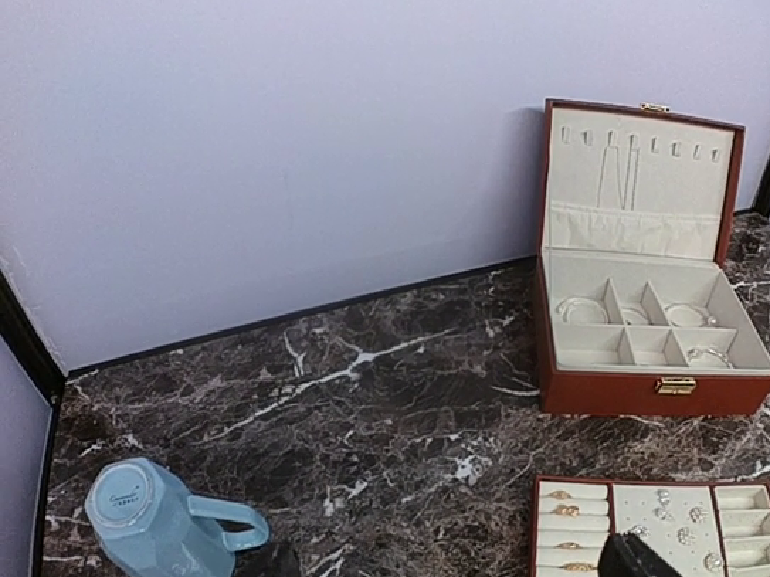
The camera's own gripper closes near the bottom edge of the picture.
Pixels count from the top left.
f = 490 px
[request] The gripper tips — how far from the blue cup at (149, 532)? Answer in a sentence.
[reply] From the fingertips, the distance to the blue cup at (149, 532) comes to 0.239 meters.
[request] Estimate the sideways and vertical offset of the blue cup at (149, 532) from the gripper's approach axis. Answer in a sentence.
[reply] To center the blue cup at (149, 532) on the tool axis, the gripper moves 0.177 meters to the left and 0.129 meters down.
